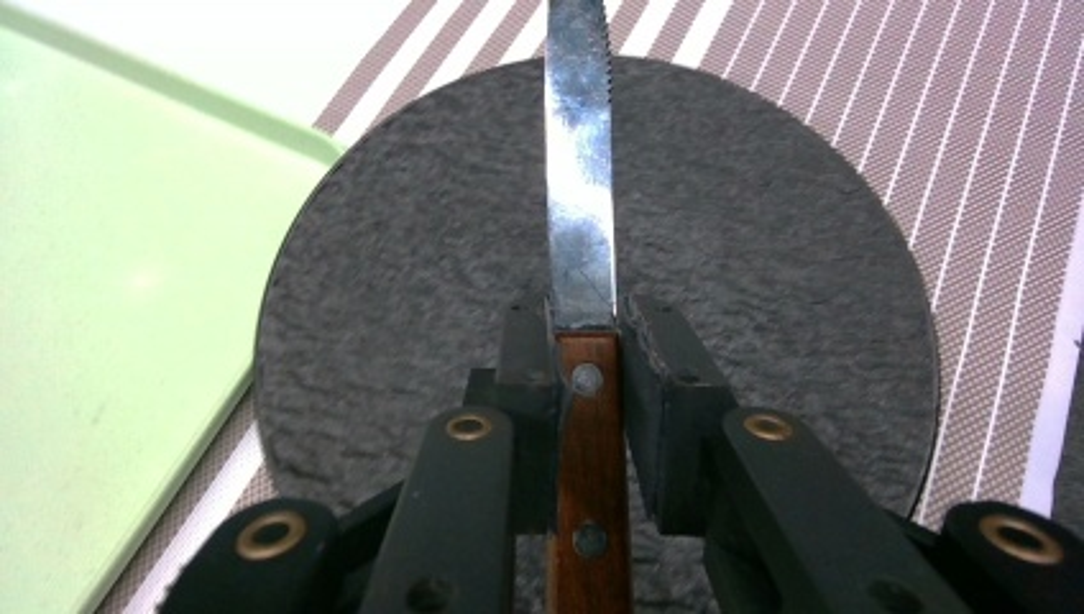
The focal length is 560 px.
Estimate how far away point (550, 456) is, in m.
0.074
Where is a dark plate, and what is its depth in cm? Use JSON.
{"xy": [423, 257], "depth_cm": 19.4}
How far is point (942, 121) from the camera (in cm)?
22.2
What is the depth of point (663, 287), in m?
0.190
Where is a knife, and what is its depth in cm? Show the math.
Location: (579, 193)
Endpoints: (551, 305), (615, 305)
Apparent span = 615 - 551 = 64 px
True span ≈ 1.1 cm
Distance = focal length × true span / apparent span = 560 × 1.1 / 64 = 9.6 cm
